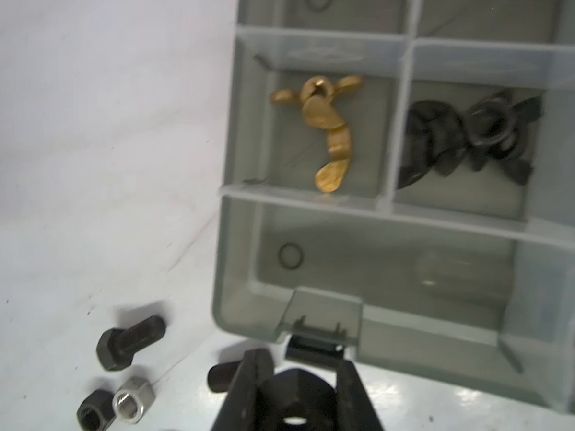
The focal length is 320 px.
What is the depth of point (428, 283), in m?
0.182
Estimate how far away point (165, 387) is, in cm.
22.5
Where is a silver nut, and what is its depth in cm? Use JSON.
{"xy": [133, 398], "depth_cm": 22.6}
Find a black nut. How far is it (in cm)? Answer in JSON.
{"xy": [95, 412], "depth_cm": 23.4}
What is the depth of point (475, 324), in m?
0.179
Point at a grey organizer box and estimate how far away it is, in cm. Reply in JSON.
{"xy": [574, 292], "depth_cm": 12.2}
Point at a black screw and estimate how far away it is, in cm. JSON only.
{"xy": [120, 342], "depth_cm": 21.1}
